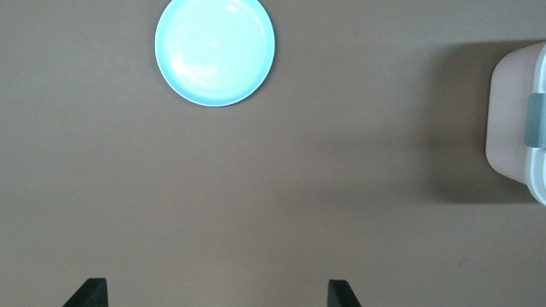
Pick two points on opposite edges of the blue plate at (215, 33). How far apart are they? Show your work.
Physical span ~ 18.4 cm
Opposite edges: (155, 44), (274, 44)
Span in the image = 274 - 155 = 119 px
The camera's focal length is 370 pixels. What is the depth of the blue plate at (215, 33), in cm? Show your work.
Depth = focal length * physical span / span in the image = 370 * 18.4 / 119 = 57.2 cm
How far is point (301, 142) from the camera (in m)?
0.608
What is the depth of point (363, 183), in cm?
61.5
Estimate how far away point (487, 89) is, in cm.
58.3
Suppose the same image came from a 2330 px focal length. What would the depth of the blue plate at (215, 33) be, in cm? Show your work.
Depth = focal length * physical span / span in the image = 2330 * 18.4 / 119 = 360.3 cm
